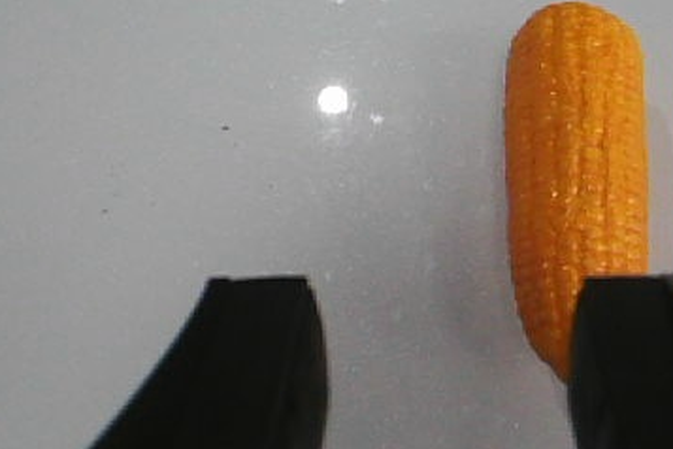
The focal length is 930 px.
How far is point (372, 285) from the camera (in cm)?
34.0
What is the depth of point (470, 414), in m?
0.314
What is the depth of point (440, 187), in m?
0.356
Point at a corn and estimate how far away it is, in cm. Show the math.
Location: (574, 72)
Opposite edges: (508, 191), (647, 191)
Size in pixels = 647 - 508 = 139 px
Actual size ≈ 4.6 cm
Depth = focal length * actual size / size in pixels = 930 * 4.6 / 139 = 30.8 cm
